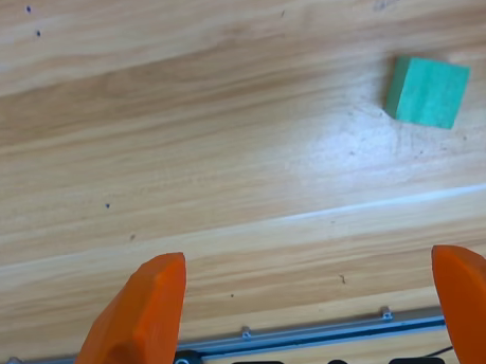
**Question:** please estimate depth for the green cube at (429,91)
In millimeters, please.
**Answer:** About 272 millimeters from the camera.

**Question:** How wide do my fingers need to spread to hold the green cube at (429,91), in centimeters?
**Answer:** Looks like 5.5 centimeters.

